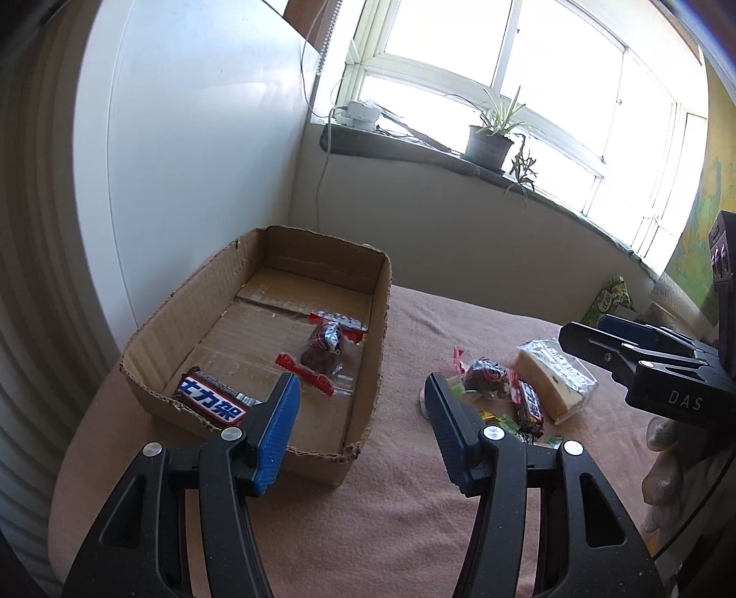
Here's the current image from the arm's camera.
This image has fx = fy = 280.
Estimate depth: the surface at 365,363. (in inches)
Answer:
Around 9.5 inches
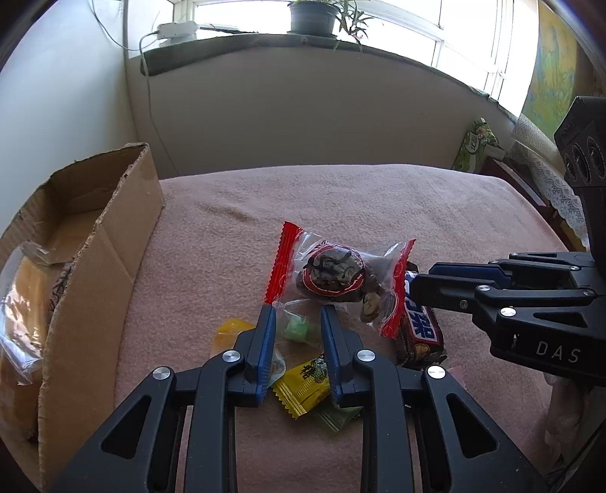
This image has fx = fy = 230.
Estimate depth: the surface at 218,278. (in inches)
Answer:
Around 5.8 inches
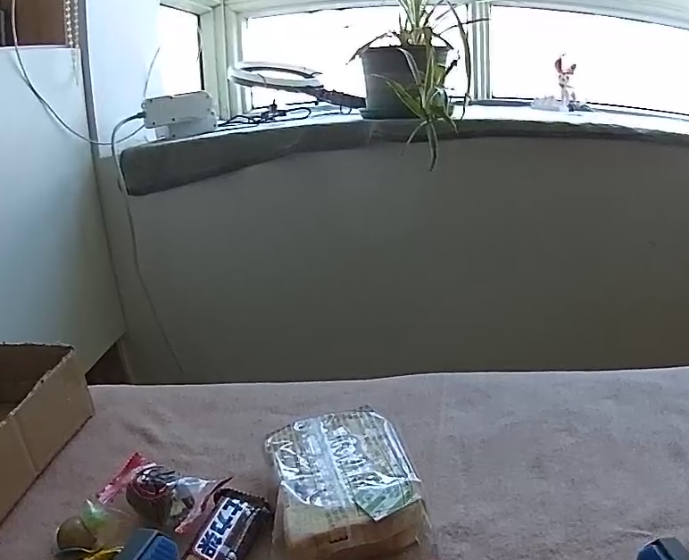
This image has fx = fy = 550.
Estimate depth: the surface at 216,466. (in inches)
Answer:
Around 14.5 inches
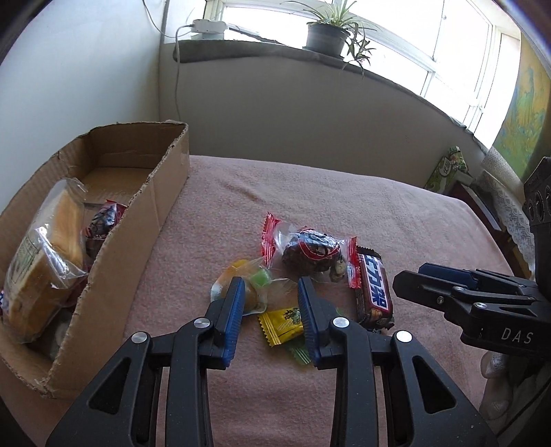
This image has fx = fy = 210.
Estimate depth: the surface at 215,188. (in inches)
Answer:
Around 8.8 inches
